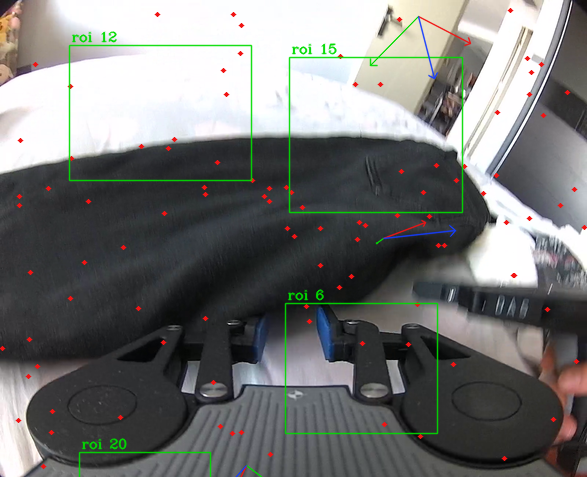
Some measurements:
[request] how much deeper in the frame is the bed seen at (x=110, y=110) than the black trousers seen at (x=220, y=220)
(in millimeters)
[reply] 137 mm
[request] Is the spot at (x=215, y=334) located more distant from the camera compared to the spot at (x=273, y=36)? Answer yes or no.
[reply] no
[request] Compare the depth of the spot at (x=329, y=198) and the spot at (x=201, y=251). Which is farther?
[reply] the spot at (x=329, y=198)
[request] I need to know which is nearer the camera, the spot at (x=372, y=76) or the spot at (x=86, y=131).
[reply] the spot at (x=86, y=131)
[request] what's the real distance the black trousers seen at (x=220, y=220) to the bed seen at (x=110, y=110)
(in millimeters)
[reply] 346 mm
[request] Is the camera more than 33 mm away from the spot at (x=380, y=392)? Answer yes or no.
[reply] yes
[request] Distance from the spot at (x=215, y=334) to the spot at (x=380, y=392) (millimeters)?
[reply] 59 mm
